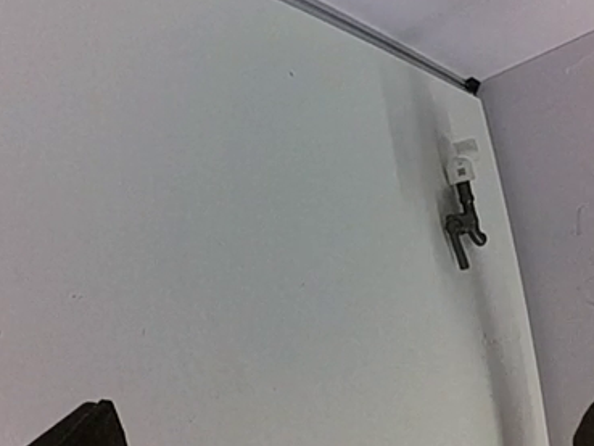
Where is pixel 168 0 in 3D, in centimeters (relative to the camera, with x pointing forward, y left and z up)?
(48.4, 12.7, 20.8)

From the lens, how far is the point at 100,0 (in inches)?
16.92

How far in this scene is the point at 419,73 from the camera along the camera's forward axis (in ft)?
2.58

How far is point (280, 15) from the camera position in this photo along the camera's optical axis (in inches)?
23.46

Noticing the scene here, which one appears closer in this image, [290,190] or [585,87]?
[290,190]

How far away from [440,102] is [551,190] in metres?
0.25

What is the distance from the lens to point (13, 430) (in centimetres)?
30.6

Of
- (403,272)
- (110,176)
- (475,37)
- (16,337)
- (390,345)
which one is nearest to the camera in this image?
(16,337)

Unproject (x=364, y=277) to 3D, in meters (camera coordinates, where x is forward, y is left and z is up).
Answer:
(0.576, -0.071, -0.058)

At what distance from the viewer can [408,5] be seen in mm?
711

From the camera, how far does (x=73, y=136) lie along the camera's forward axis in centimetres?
38.9

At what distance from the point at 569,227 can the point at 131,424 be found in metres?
0.73

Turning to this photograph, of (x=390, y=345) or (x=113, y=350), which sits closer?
(x=113, y=350)

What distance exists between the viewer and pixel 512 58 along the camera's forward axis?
2.880ft

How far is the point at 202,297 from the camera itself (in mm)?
434

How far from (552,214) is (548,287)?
121mm

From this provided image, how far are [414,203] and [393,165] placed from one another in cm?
5.6

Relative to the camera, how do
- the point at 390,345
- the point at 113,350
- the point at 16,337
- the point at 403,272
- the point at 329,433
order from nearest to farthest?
1. the point at 16,337
2. the point at 113,350
3. the point at 329,433
4. the point at 390,345
5. the point at 403,272

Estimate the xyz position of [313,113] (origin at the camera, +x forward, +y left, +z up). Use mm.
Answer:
(590, -17, 119)

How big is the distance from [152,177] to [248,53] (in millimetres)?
189

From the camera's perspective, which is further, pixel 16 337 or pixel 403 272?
pixel 403 272

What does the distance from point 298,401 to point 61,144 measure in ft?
0.95

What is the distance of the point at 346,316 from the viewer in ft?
1.77
